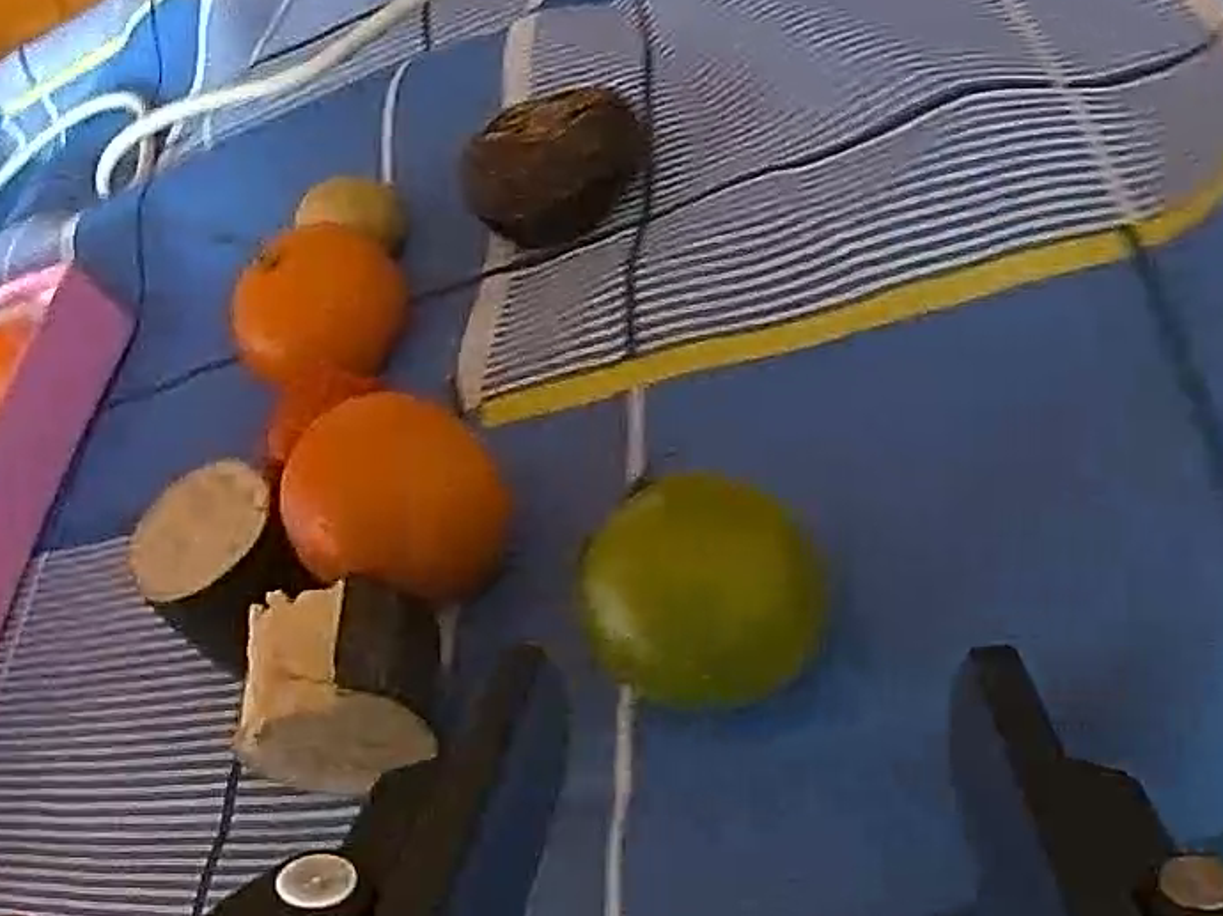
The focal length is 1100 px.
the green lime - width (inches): 1.3
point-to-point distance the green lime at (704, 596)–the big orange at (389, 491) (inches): 2.3
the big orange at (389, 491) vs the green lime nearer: green lime
